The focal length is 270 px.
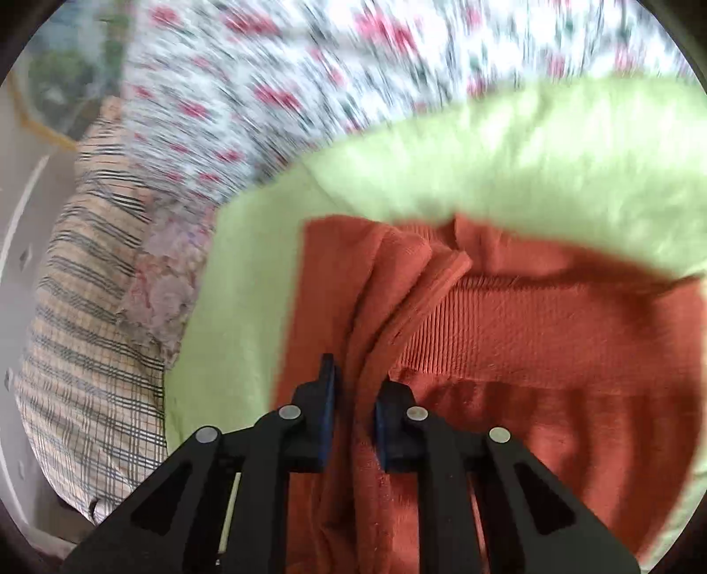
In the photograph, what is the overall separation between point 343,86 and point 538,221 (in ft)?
0.782

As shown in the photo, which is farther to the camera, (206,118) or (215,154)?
(215,154)

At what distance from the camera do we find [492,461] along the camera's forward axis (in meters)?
0.054

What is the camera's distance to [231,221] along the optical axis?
535 mm

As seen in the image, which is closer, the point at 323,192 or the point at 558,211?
the point at 558,211

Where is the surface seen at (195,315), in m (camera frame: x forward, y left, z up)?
(0.596, 0.382, -0.061)

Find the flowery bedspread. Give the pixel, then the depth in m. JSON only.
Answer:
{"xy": [309, 88], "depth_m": 0.244}

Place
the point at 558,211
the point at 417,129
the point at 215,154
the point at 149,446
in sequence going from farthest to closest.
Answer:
the point at 149,446 > the point at 215,154 > the point at 417,129 > the point at 558,211

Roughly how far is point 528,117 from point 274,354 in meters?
0.385

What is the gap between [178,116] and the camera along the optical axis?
28.7 centimetres

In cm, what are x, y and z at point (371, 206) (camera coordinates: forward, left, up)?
(27.6, -2.3, 8.9)

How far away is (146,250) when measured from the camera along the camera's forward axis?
0.583m

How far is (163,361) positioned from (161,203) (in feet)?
1.486

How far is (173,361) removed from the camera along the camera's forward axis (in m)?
0.623

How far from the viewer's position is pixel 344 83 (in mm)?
231

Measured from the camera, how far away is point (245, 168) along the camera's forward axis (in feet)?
1.400

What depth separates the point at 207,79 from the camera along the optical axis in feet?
0.729

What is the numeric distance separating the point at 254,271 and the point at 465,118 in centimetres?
37.0
